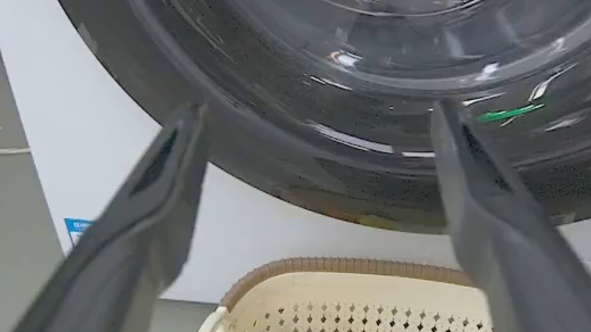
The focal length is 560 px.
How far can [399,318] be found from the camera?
51.8 centimetres

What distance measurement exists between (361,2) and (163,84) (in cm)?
15.6

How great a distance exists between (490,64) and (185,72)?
0.724ft

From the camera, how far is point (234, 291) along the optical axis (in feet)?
1.539

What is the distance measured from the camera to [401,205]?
0.424 m

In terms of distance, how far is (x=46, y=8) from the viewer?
39.9cm

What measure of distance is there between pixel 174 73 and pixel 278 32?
3.17 inches

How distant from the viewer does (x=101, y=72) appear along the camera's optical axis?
1.411 ft

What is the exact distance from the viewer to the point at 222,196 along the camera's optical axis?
1.634 ft

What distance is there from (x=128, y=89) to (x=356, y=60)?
0.167 metres

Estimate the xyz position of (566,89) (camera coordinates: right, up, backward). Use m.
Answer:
(0.186, 0.052, -0.368)

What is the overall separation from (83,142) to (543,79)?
370 millimetres

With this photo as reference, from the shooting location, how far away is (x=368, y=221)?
1.456 feet

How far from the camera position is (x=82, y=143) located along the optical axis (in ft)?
1.581

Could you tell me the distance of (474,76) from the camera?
401 mm

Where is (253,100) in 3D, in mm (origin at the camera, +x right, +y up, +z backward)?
(-31, 47, -397)

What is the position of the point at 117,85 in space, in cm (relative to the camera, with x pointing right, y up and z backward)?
(-13.9, 6.3, -43.7)

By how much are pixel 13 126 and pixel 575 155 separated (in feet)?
2.728
